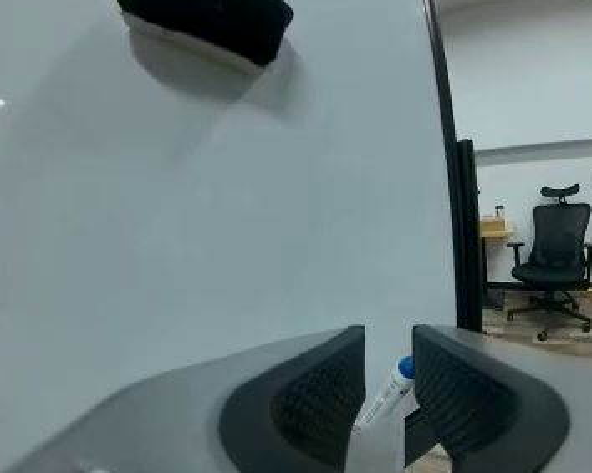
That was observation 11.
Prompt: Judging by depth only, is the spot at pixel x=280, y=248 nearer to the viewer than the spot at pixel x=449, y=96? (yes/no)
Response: yes

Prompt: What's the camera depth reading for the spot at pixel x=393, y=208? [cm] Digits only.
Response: 22

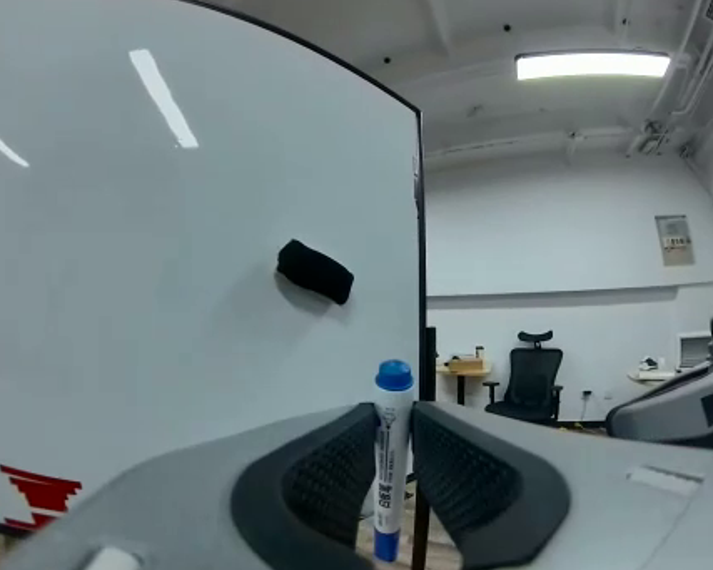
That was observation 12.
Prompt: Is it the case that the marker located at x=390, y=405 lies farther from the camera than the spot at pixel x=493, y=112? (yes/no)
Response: no

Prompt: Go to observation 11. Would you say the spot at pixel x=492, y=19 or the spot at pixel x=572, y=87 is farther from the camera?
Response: spot at pixel x=492, y=19

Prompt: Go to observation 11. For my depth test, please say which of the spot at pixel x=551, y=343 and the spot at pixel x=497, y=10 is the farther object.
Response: spot at pixel x=497, y=10

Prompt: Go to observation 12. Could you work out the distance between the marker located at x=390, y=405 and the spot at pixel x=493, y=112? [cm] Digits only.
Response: 324

